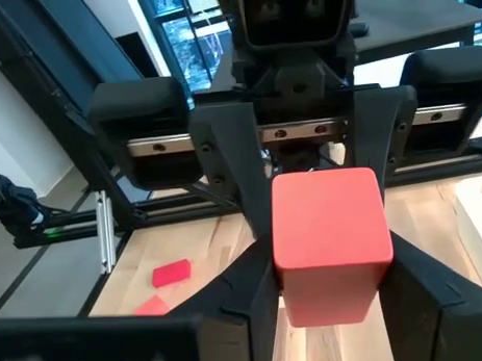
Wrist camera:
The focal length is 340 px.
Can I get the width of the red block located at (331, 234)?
~30 millimeters
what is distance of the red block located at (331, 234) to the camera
~88 millimeters
